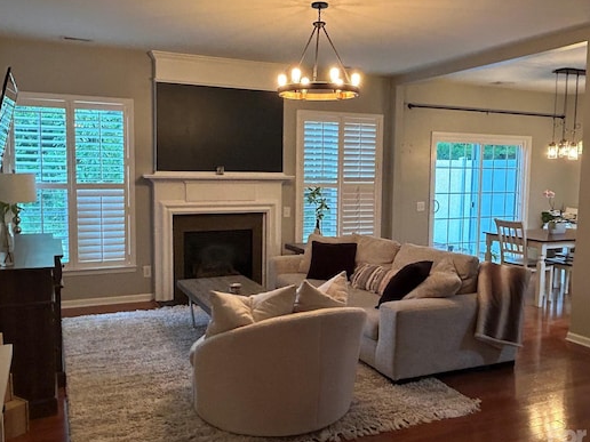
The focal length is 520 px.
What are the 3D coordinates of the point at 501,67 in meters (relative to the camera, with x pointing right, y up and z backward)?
(2.44, 1.81, -6.17)

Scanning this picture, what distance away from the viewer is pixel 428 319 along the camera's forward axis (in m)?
3.59

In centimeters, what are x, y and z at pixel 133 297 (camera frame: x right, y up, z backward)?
(-178, -84, -580)

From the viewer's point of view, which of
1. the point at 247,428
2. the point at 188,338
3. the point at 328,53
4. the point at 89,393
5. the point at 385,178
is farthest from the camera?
the point at 385,178

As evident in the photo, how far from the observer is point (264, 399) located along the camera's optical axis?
2.77 metres

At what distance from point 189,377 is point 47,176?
286 centimetres

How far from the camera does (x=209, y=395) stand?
2908 millimetres

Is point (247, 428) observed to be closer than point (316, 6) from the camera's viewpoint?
Yes

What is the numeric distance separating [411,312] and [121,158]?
358cm

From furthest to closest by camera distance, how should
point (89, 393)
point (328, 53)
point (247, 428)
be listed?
point (328, 53) → point (89, 393) → point (247, 428)

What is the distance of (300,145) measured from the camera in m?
6.43

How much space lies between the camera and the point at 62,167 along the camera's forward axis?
535 cm

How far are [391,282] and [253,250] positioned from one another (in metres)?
2.65

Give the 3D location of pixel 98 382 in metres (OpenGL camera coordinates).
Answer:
(-1.33, -1.10, -3.59)

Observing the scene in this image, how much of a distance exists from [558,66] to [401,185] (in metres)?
2.35

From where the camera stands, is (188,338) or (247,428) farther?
(188,338)

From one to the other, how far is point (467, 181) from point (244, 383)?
599 centimetres

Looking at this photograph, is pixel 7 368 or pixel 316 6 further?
pixel 316 6

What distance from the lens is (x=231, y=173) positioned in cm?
600

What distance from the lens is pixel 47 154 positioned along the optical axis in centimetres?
528

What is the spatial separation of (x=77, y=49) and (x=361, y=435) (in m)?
4.61

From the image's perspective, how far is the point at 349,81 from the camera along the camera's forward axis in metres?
4.51

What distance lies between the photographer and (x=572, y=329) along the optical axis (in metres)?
4.66
